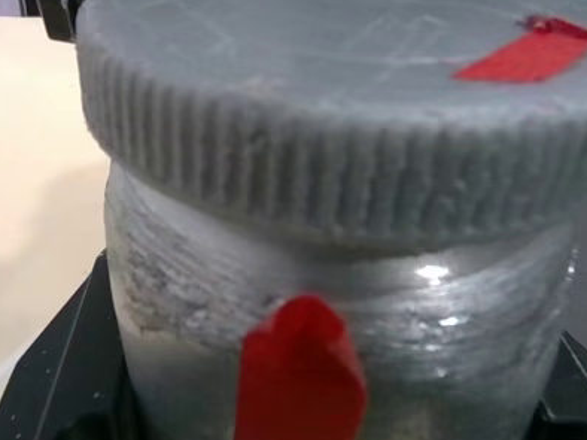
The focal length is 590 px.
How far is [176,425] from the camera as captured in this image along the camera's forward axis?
0.060 m

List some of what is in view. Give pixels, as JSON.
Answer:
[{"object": "jar", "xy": [331, 394]}]

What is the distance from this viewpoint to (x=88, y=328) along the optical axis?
6.7cm

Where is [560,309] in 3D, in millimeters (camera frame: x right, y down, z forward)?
(27, 9, 62)

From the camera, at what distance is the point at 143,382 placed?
60 millimetres

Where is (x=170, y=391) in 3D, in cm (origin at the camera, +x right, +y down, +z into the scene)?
(-1.2, 1.7, 5.8)

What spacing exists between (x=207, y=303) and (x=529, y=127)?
32 millimetres

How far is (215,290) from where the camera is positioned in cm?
5.5

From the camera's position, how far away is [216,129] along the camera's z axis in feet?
0.168

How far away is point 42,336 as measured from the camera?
0.218 ft

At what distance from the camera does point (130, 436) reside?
6.1cm

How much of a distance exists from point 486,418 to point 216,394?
0.026 m

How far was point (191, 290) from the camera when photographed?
55 mm

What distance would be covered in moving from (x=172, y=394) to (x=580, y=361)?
47mm
